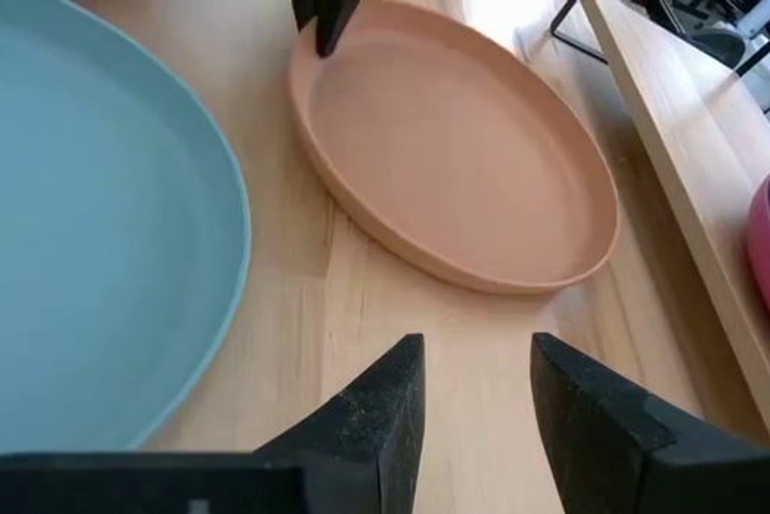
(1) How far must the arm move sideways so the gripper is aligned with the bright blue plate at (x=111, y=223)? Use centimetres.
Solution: 11.5 cm left
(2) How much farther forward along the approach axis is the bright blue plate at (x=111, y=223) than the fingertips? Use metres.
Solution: ~0.051 m
